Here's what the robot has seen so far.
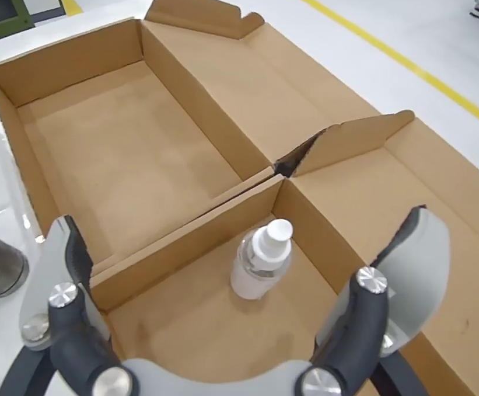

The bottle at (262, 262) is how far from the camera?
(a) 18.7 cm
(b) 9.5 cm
a
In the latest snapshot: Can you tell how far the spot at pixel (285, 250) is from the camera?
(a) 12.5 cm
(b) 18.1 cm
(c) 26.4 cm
b
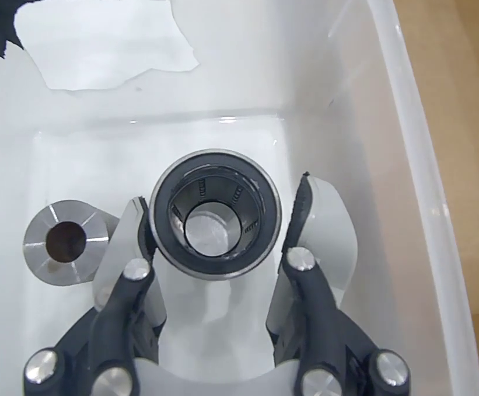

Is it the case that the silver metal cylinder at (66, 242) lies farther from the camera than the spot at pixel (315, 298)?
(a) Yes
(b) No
a
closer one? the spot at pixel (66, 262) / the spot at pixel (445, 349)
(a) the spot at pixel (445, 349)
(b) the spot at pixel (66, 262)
a
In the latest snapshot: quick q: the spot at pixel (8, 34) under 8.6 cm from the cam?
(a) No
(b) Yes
a
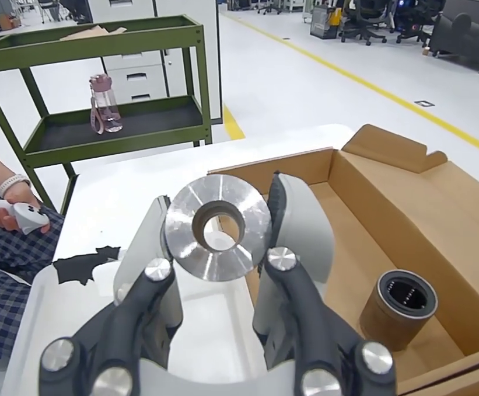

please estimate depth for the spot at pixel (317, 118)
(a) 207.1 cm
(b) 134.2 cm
a
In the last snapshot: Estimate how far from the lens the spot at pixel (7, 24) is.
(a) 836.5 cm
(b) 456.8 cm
b
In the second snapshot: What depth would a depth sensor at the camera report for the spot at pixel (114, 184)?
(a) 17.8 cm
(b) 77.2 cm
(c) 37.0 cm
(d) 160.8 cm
a
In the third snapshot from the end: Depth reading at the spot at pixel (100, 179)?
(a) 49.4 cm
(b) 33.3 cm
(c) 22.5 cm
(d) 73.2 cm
b
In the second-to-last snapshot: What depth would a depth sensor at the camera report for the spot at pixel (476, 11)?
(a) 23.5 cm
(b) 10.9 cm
a
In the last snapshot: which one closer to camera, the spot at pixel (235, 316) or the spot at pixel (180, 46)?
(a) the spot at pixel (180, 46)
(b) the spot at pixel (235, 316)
b
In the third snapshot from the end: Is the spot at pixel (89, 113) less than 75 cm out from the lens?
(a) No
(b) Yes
b
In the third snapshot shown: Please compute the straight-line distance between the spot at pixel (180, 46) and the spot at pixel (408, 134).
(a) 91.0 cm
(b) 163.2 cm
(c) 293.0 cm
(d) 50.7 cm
b
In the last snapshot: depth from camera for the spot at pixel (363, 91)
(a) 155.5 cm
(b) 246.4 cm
b
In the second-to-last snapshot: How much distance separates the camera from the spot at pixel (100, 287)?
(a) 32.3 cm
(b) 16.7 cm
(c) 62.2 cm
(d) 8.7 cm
d
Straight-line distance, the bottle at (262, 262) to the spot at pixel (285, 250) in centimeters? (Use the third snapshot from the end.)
1.8 cm
